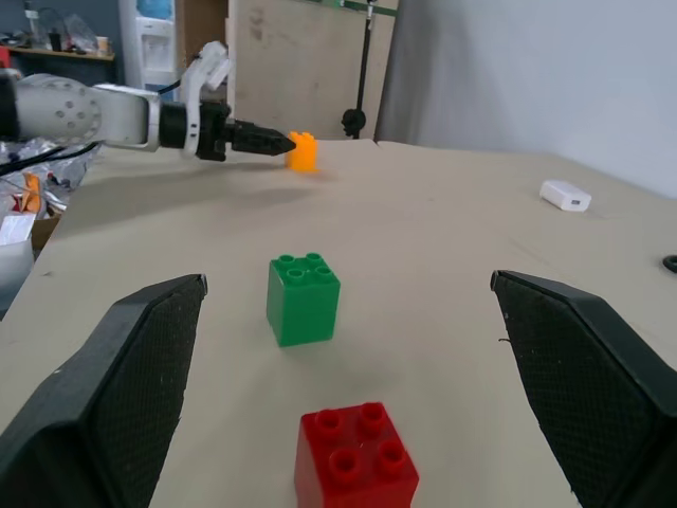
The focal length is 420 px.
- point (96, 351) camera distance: 2.5 inches.
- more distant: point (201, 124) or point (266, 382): Point (201, 124).
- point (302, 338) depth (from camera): 9.2 inches.
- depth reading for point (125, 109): 15.2 inches.
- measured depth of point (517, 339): 3.6 inches.
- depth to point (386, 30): 44.2 inches.
